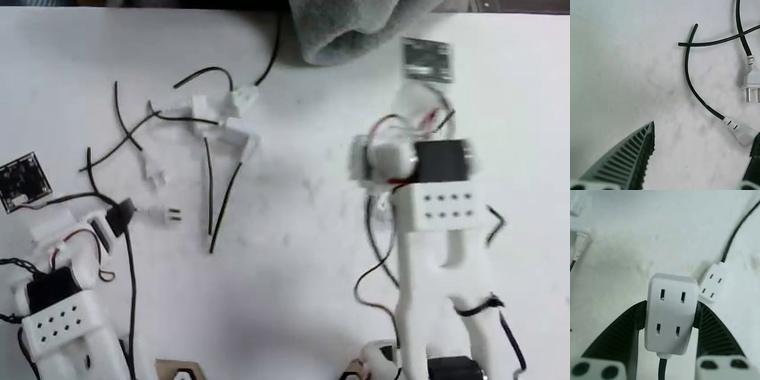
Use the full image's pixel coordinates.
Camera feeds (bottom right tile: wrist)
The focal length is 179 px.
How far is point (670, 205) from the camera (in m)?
0.251
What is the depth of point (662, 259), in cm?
25.6
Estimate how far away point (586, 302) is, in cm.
27.8
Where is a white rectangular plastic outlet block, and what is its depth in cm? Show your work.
Position in the image: (670, 316)
Edge pixels: (665, 354), (675, 275)
Apparent size = sqrt((675 - 665)^2 + (354 - 275)^2) = 80 px
True size: about 5.7 cm
Distance = focal length * true size / apparent size = 179 * 5.7 / 80 = 12.8 cm
